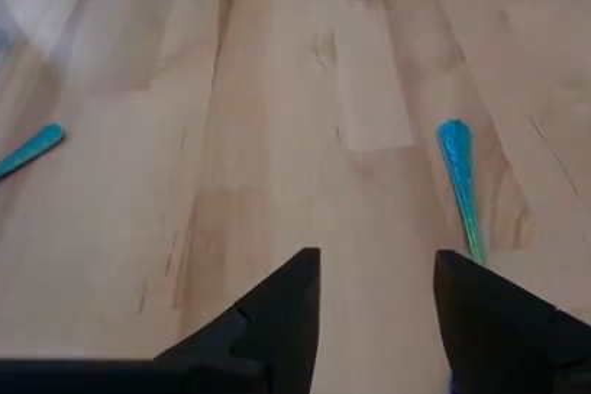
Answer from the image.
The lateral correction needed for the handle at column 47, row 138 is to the left.
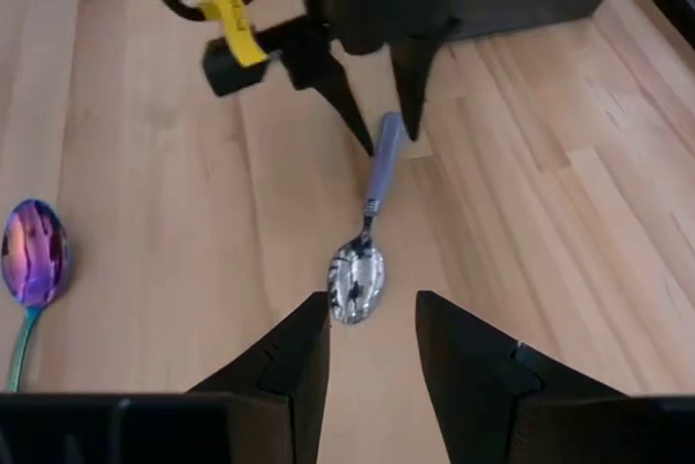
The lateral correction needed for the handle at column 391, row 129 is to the right.
